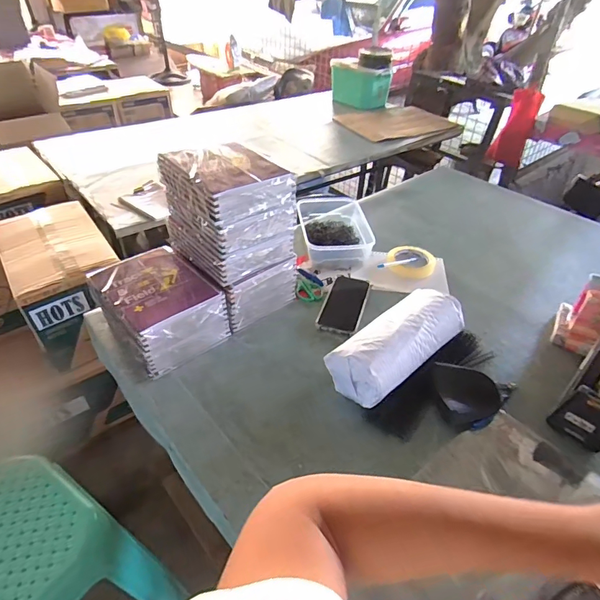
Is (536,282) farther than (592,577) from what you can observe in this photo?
Yes

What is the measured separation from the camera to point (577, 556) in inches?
9.71

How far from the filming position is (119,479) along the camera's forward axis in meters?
1.38

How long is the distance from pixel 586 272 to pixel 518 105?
137.9 centimetres

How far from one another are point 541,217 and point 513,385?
0.60m

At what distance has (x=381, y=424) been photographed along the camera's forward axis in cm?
64.8

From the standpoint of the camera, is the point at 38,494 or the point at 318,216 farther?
the point at 318,216

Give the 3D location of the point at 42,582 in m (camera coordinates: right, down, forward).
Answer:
(-0.436, 0.479, 0.715)

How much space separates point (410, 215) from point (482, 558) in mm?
1053

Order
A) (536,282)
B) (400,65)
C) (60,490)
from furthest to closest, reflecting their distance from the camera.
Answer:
(400,65) → (536,282) → (60,490)

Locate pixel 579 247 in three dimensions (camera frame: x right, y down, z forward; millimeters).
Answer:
(707, -133, 1069)

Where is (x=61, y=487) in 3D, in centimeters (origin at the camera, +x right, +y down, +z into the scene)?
(-46.8, 36.8, 82.7)

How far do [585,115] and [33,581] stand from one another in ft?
8.21

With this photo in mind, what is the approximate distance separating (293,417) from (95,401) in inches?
40.40

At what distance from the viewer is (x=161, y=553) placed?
1.35 m

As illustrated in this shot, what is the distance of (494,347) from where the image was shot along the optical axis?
792mm

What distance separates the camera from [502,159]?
7.840 feet

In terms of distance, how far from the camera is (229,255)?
2.317ft

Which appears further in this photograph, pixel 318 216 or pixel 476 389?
pixel 318 216

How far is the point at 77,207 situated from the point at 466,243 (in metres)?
1.23

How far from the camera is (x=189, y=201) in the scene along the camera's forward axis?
70.6 centimetres

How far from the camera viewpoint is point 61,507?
0.80 metres

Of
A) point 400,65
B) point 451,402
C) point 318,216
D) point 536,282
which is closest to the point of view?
point 451,402
